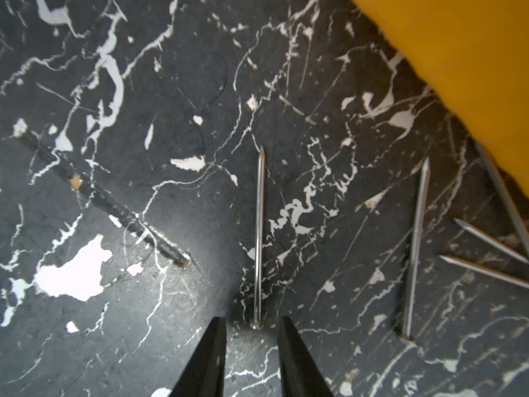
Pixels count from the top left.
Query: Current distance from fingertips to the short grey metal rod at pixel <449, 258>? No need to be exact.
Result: Straight-line range from the fingertips to the short grey metal rod at pixel <449, 258>: 4 inches.
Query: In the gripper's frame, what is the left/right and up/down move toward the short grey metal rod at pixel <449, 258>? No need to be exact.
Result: To line the gripper up with the short grey metal rod at pixel <449, 258> in its own frame, it should move 3 inches right and 1 inch up.
